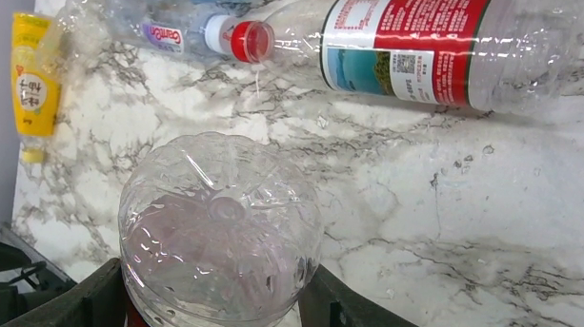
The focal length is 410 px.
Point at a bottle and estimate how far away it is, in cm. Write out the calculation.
Pixel: (219, 223)
Endpoints: (125, 284), (302, 287)
Apparent span = sqrt((302 - 125)^2 + (287 - 284)^2) = 177 px
Real span: about 5.1 cm
Depth = focal length * real span / apparent span = 410 * 5.1 / 177 = 11.8 cm
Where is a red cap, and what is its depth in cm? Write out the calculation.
Pixel: (253, 35)
Endpoints: (251, 21), (251, 62)
Apparent span = 62 - 21 = 41 px
Real span: about 3.1 cm
Depth = focal length * real span / apparent span = 410 * 3.1 / 41 = 31.0 cm
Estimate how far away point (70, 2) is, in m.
0.593
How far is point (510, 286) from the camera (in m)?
0.245
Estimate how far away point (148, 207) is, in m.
0.116
